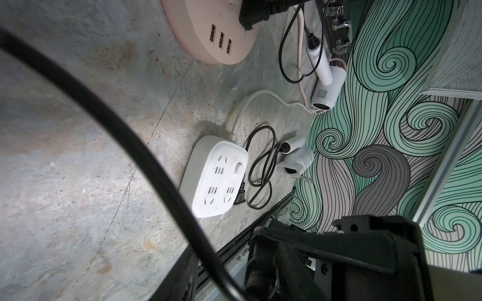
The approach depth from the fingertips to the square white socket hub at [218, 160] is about 11.7 centimetres.
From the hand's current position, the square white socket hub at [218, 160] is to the left.
